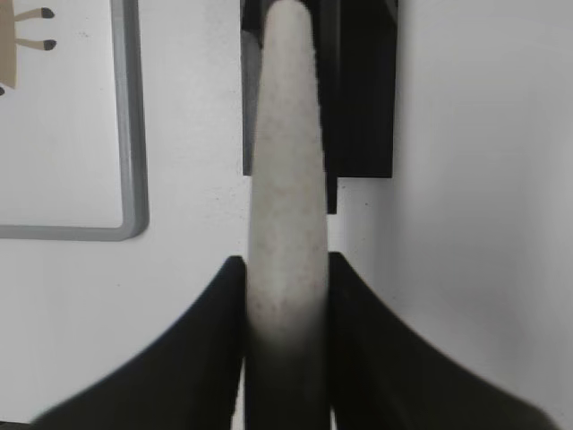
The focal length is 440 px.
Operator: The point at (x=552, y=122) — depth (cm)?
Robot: Maybe 21.5cm.
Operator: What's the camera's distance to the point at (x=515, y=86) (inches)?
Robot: The depth is 8.5in.
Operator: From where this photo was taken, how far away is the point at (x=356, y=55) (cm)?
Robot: Its depth is about 21.5cm.
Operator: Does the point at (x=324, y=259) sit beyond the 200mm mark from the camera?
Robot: No.
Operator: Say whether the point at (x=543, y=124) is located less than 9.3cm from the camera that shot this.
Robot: No.
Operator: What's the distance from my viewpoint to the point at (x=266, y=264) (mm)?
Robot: It's about 90mm away.
